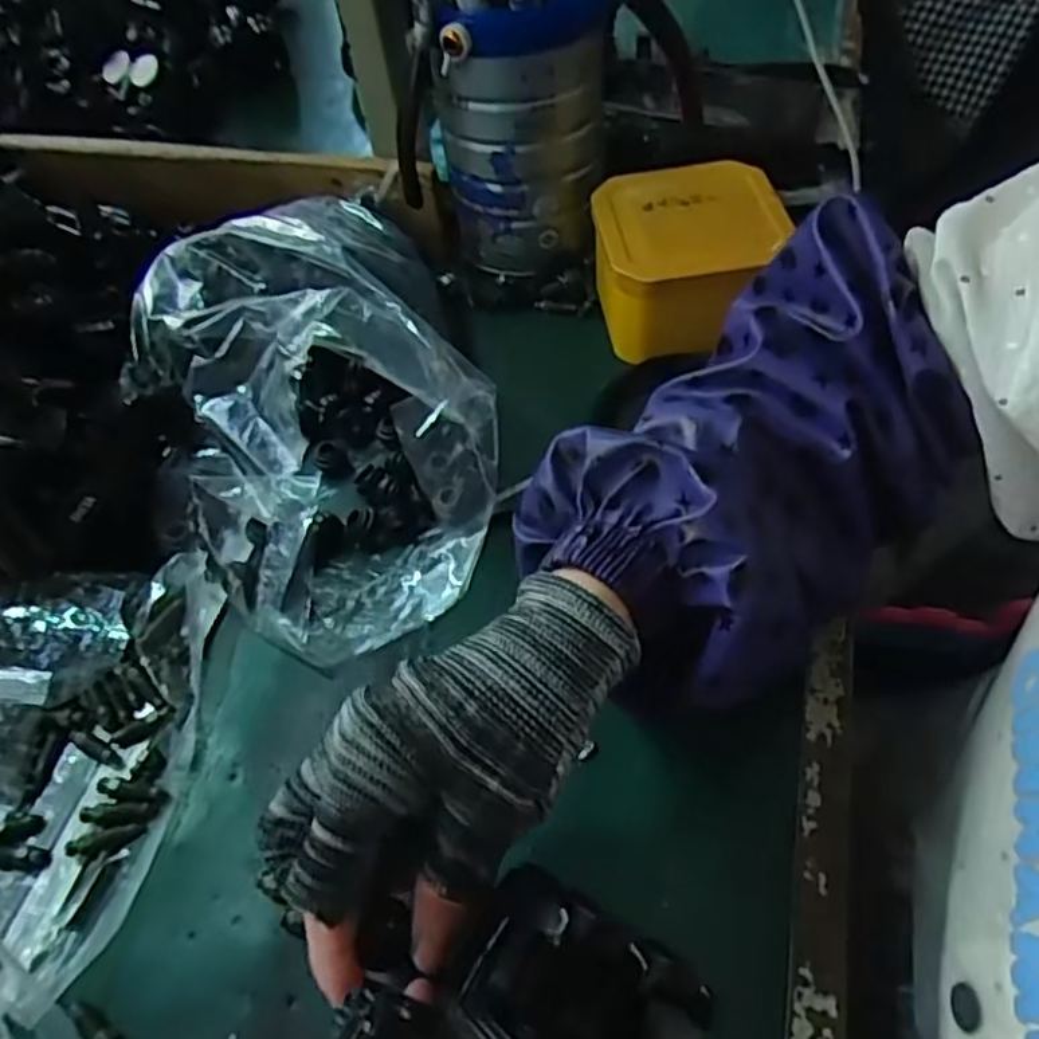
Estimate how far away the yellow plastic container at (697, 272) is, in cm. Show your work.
Edge pixels: (594, 226), (794, 226)
Physical size ~ 11.5 cm
Size in the image = 794 - 594 = 200 px
Focal length ~ 820 px
Distance from the camera = focal length * physical size / size in the image = 820 * 11.5 / 200 = 47.1 cm
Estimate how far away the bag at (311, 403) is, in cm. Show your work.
Edge pixels: (228, 220), (417, 629)
Physical size ~ 23.4 cm
Size in the image = sqrt((417 - 228)**2 + (629 - 220)**2) = 451 px
Distance from the camera = focal length * physical size / size in the image = 820 * 23.4 / 451 = 42.5 cm
